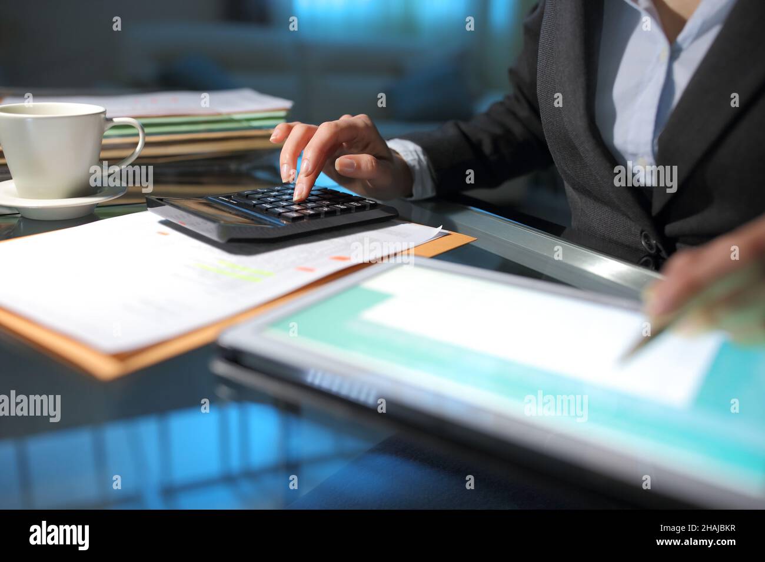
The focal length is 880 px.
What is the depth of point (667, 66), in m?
0.740
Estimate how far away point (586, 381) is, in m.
0.434
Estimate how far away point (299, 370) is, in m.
0.457
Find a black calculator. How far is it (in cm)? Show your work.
Location: (268, 213)
Edge pixels: (148, 208), (396, 211)
Size in the image = √((396 - 148)² + (211 - 208)²) = 248 px
True size ≈ 18.0 cm
Distance from the camera = focal length · true size / size in the image = 880 · 18.0 / 248 = 63.9 cm
